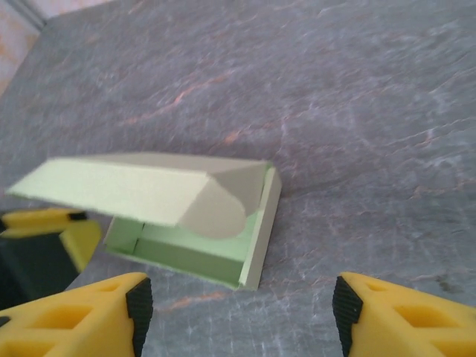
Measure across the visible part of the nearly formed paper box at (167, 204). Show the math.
Real size ≈ 19.1 cm
Opposite edges: (31, 173), (270, 229)
Size in the image = √((270 − 31)² + (229 − 173)²) = 245 px
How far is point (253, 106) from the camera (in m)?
0.343
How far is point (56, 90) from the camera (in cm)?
52.0
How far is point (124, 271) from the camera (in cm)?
30.8
